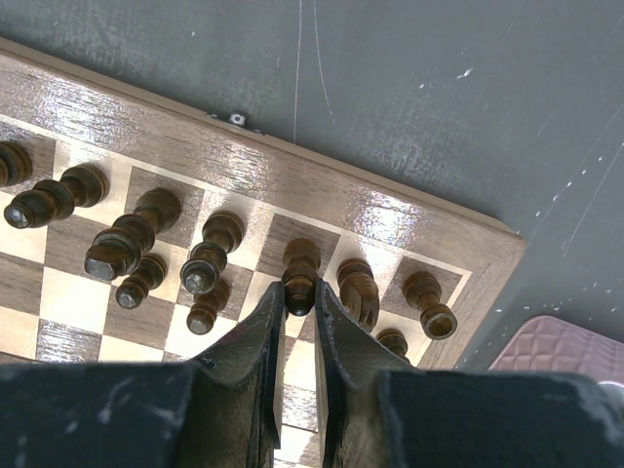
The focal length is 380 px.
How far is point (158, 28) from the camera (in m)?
0.16
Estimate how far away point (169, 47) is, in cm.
16.1
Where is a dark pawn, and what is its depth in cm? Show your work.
Pixel: (51, 202)
Endpoints: (47, 180), (64, 218)
Apparent size = √((64 − 47)² + (218 − 180)²) = 42 px
True size ≈ 1.4 cm
Distance = focal length × true size ÷ apparent size = 380 × 1.4 ÷ 42 = 12.7 cm
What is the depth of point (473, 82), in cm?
16.8
